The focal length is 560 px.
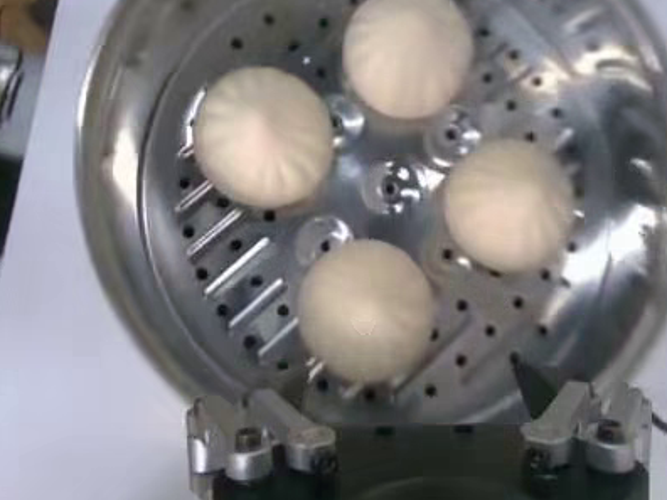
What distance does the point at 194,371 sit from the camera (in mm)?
279

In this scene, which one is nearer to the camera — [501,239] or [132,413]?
[501,239]

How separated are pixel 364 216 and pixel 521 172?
0.310ft

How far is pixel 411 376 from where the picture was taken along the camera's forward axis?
311 millimetres

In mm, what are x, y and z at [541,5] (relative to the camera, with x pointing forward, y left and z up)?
(319, -124, 146)

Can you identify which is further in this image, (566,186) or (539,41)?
(539,41)

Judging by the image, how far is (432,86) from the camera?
30.3cm

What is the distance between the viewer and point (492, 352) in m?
0.32

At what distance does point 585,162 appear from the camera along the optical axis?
0.31 meters

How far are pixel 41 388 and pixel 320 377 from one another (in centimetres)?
26.5

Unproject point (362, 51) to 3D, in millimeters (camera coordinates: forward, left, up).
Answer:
(303, -17, 108)

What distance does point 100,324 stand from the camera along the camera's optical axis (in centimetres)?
46.3

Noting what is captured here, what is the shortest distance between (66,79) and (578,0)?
1.328ft

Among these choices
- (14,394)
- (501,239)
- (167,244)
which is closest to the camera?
(501,239)

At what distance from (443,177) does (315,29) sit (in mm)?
119

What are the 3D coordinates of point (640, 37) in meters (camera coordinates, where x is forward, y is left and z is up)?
(0.268, -0.158, 0.109)

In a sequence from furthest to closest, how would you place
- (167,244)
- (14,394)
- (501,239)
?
(14,394) > (167,244) > (501,239)

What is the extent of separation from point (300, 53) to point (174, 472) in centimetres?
32.9

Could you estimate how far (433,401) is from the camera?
0.31 m

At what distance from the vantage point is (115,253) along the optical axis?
0.26m

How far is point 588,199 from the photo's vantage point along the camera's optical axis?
0.31 m

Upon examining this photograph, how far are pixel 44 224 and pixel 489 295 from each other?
358 millimetres

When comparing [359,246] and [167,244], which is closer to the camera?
[359,246]
